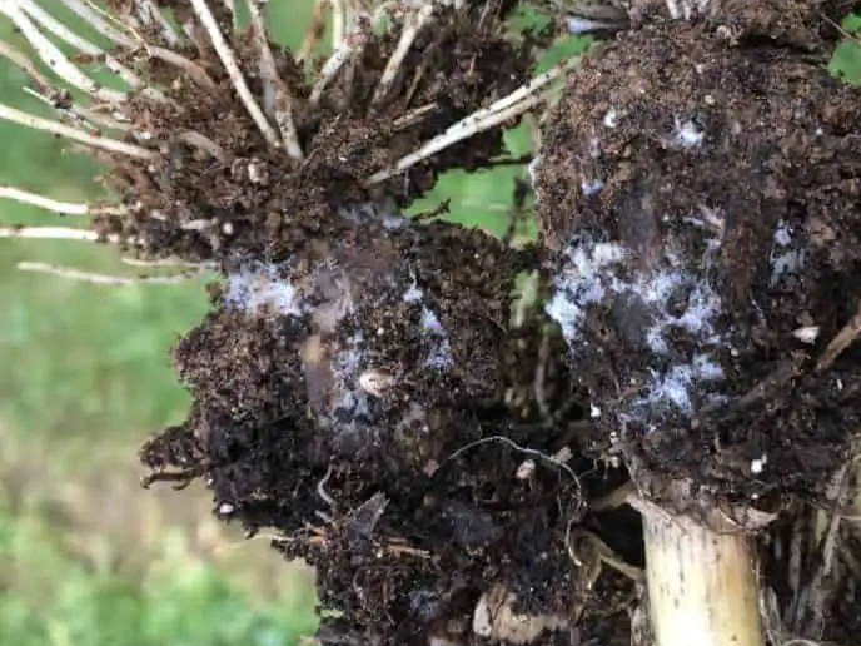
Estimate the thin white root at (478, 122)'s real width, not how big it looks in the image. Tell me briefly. It measures about 0.002 meters.
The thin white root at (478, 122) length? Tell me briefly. Roughly 0.025 meters at its longest.
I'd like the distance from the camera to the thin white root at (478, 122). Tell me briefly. It's roughly 0.163 meters from the lens.
